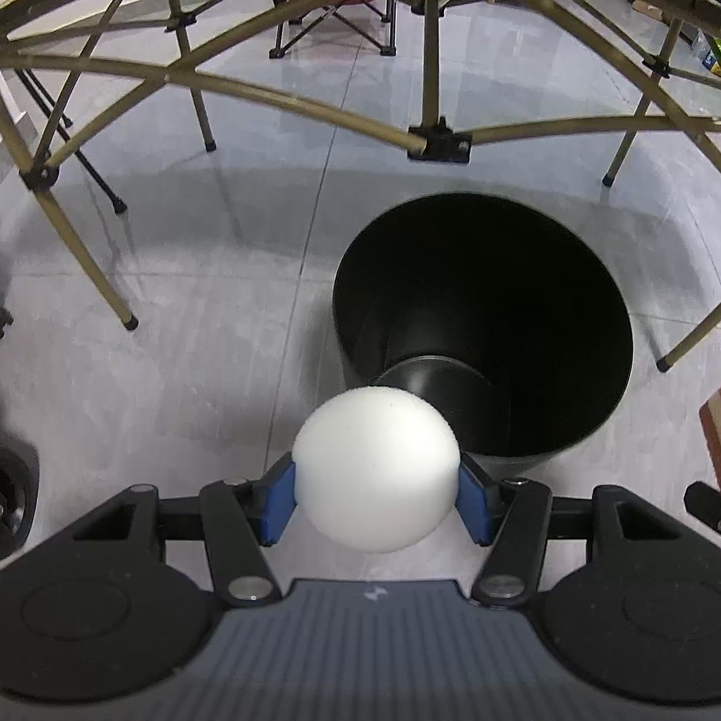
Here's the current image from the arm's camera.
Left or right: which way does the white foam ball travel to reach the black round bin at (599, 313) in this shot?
Right
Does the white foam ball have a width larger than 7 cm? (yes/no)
No
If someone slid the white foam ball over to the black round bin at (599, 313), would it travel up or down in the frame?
Up
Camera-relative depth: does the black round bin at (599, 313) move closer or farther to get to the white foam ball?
Closer
